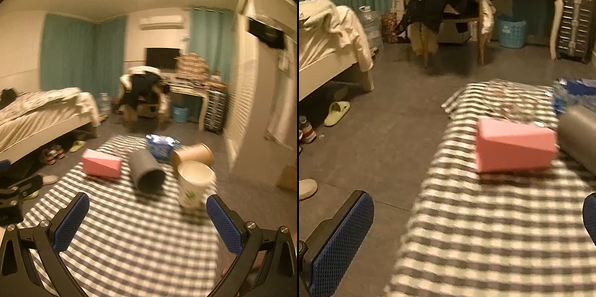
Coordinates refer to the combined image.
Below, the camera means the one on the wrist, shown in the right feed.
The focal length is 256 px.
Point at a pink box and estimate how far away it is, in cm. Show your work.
Location: (514, 146)
Endpoints: (515, 122), (517, 171)
Size in pixels = √((517 - 515)² + (171 - 122)²) = 49 px
Real size ≈ 6.1 cm
Depth = focal length × real size / size in pixels = 256 × 6.1 / 49 = 31.9 cm
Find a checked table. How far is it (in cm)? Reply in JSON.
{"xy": [507, 251], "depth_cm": 22.8}
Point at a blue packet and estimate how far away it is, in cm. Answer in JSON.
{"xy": [583, 94], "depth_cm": 40.0}
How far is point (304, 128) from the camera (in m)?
1.103
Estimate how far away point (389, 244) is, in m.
0.735
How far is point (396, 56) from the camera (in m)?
2.256
